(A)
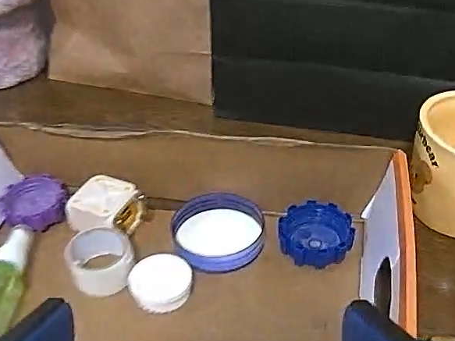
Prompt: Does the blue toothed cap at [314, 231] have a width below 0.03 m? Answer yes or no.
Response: no

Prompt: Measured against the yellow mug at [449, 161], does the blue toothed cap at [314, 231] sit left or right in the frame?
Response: left

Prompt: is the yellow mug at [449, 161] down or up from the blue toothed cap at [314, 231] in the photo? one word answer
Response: up

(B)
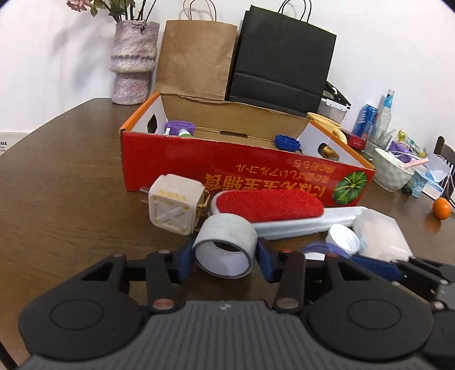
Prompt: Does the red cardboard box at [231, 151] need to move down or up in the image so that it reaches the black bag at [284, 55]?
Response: up

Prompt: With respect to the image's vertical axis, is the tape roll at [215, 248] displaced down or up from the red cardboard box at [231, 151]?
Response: down

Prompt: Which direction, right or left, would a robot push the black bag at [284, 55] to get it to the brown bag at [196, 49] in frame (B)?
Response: left

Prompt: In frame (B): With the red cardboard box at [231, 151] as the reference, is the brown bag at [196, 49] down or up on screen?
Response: up

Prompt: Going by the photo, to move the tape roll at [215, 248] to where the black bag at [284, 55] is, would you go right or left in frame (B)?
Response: right

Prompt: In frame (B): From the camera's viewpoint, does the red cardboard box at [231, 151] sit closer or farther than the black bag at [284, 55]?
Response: closer

